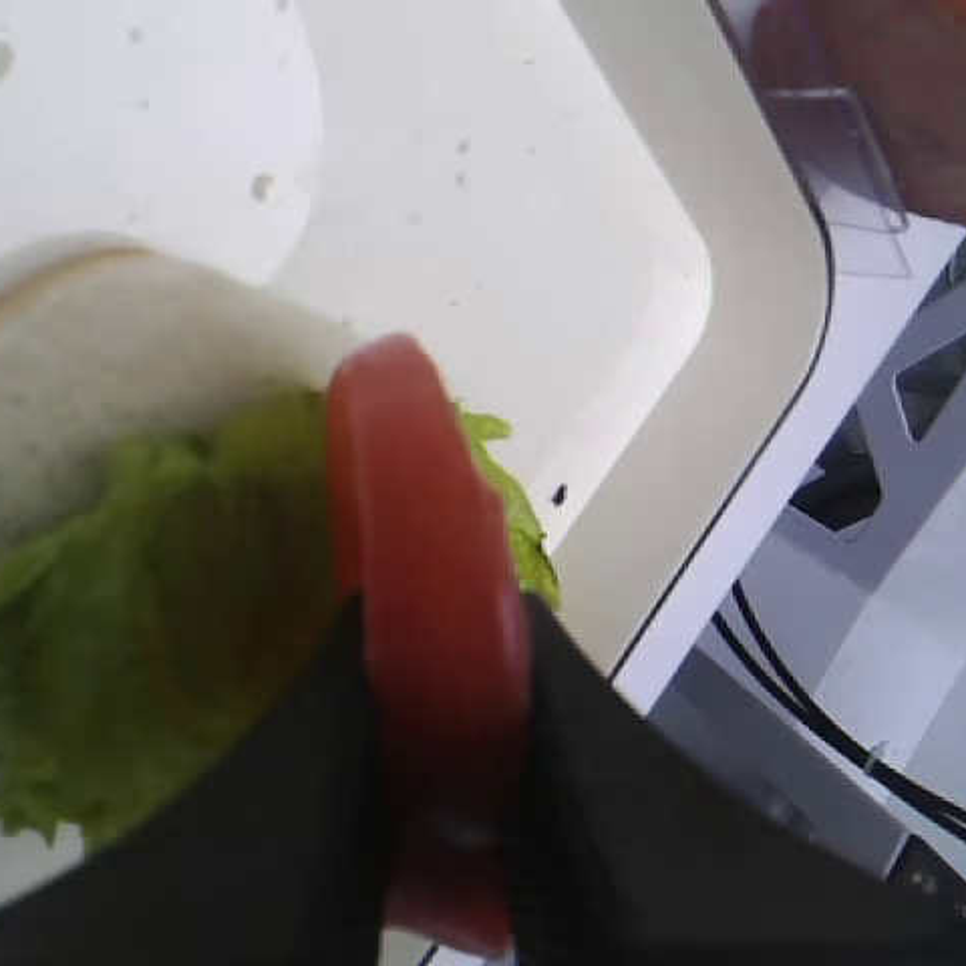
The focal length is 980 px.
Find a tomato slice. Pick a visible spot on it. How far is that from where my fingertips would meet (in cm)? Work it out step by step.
Where the fingertips would meet: at (449, 663), depth ~ 12.1 cm
Tomato slice: at (419, 522), depth ~ 9.3 cm
Ahead = object depth - fingertip depth = 9.3 - 12.1 = -2.8 cm
Right of the fingertips ~ -0.3 cm
Down from the fingertips ~ -2.0 cm
Distance = sqrt(ahead**2 + right**2 + down**2) = sqrt((-2.8)**2 + (-0.3)**2 + (-2.0)**2) = 3.5 cm
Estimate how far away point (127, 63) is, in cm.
13.8
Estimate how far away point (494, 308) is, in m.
0.189
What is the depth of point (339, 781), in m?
0.076
